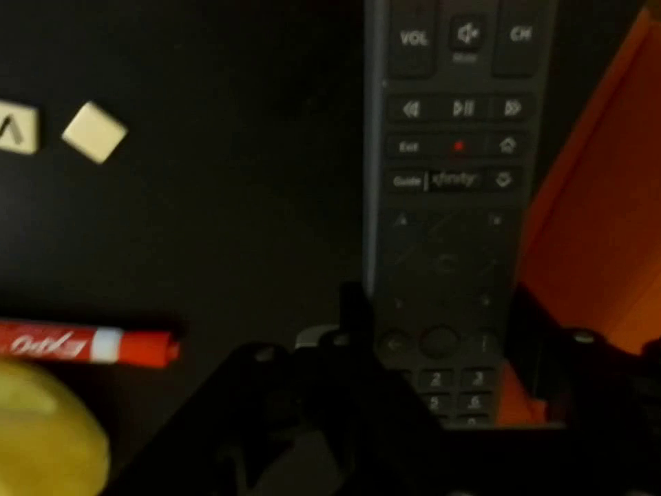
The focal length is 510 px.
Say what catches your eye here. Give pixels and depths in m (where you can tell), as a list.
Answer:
- orange chair (649,185)
- remote (452,214): 0.143 m
- marker (64,345): 0.259 m

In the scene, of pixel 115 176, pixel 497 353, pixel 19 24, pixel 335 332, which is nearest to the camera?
pixel 335 332

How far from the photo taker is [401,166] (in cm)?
13.8

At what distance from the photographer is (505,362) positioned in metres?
0.158

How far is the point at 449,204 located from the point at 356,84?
104mm

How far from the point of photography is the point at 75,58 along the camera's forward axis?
209 mm

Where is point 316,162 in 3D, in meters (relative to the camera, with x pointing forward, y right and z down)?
(0.241, -0.007, -0.041)

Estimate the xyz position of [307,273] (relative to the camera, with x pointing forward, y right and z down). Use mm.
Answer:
(271, -12, 14)

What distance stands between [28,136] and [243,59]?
98 mm

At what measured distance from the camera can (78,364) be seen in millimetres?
288

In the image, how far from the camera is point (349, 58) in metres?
0.219

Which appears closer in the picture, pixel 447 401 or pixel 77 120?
pixel 447 401

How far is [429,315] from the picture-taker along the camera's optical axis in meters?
0.153

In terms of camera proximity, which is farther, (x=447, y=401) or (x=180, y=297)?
(x=180, y=297)

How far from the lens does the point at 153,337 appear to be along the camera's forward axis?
27.0 centimetres

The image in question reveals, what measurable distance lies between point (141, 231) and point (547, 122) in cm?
20.4

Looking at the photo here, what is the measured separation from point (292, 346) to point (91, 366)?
0.376 ft

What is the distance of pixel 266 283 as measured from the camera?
0.272 m
